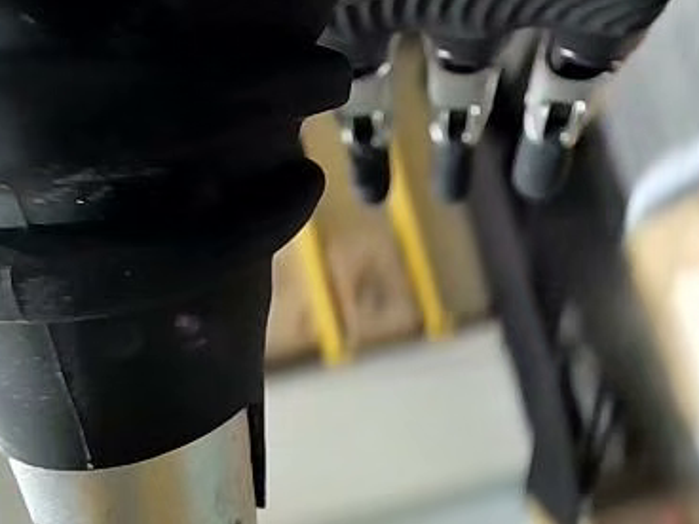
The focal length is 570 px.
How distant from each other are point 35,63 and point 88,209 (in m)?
0.014

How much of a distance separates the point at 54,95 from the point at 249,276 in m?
0.028

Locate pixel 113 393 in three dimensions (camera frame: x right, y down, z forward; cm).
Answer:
(-2.7, 1.5, 6.7)

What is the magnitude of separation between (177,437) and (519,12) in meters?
0.080

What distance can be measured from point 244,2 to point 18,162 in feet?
0.082

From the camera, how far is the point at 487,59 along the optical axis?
12.5 centimetres

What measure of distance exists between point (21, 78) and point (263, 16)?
2.2 cm

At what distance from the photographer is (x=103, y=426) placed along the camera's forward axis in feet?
0.225

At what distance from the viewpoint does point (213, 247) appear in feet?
0.206

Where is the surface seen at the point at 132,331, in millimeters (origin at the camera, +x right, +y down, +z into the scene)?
(-24, 8, 64)

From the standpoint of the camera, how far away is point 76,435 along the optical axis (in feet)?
0.226

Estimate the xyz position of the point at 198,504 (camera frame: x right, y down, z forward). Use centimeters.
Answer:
(-2.0, 3.3, 7.9)

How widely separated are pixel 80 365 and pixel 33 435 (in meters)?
0.013

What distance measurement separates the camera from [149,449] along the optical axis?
7.2cm

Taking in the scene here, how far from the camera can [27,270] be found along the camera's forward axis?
5.8 cm

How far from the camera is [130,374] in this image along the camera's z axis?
6.6 centimetres

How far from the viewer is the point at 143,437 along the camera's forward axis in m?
0.071

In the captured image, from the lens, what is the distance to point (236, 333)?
2.83 inches
